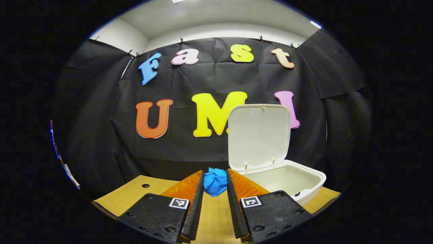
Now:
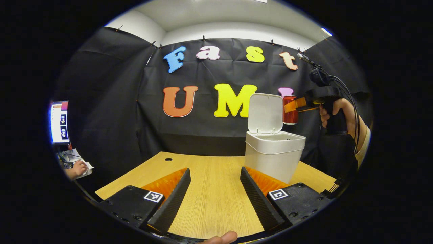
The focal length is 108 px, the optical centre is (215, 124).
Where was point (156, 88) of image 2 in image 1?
[129, 104]
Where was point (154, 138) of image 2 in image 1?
[132, 160]
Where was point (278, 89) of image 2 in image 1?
[275, 94]
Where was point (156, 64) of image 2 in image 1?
[131, 76]
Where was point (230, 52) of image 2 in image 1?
[212, 53]
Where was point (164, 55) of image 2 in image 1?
[139, 64]
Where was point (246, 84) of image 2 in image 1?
[232, 92]
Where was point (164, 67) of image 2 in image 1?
[138, 79]
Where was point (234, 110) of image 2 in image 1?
[218, 128]
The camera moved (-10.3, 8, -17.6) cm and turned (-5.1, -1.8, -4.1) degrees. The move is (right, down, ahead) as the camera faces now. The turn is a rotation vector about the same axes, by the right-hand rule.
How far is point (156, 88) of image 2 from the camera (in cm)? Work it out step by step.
Match in image 1: (129, 104)
Lens distortion: too large to triangulate
Depth ~ 78.2 cm
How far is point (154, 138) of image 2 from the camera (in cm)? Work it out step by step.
Match in image 1: (132, 160)
Lens distortion: too large to triangulate
Depth ~ 78.3 cm
